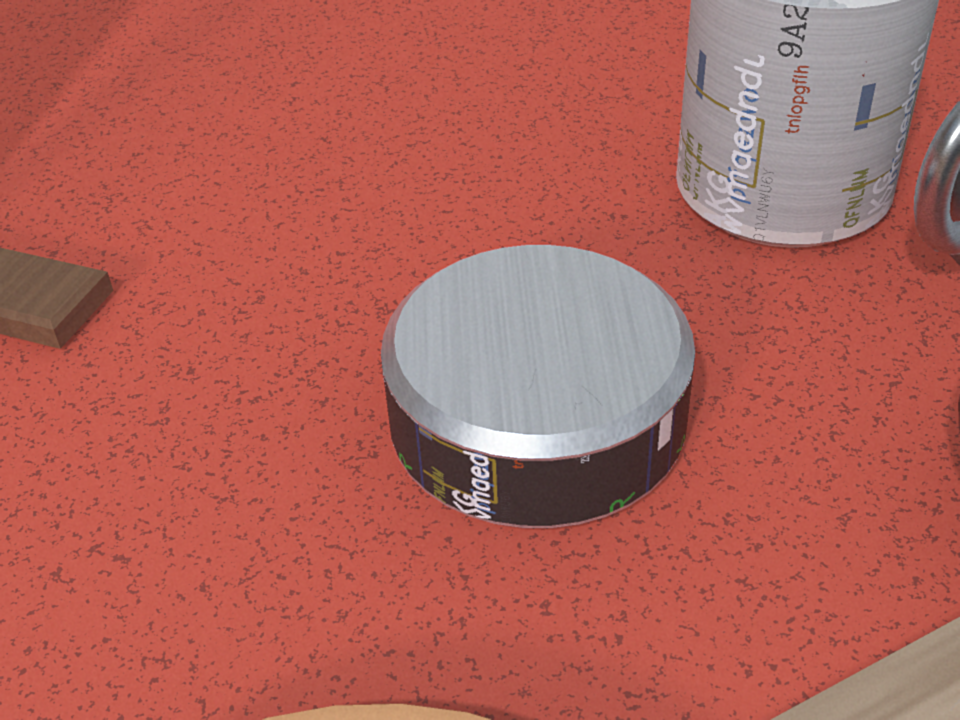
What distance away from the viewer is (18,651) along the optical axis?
305mm

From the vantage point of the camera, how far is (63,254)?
424 millimetres

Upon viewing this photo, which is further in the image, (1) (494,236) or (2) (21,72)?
(2) (21,72)

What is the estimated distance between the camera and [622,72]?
0.499 metres

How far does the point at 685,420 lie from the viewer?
0.333 meters

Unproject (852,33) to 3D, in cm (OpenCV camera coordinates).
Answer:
(10.6, -9.3, 35.2)

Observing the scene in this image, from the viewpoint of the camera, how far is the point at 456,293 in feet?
1.133

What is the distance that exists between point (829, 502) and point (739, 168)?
11.7 cm

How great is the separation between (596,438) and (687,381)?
0.033 meters

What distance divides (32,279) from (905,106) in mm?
281

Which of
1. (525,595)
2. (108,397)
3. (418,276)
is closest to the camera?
(525,595)

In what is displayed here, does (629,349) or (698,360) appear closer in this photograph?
(629,349)

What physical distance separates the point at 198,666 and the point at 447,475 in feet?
0.254

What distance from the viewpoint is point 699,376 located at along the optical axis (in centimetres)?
36.7

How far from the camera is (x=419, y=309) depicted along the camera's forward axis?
1.118 feet

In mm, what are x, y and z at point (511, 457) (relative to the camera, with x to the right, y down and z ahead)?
(8, 24, 305)

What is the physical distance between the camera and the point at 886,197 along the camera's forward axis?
15.98 inches
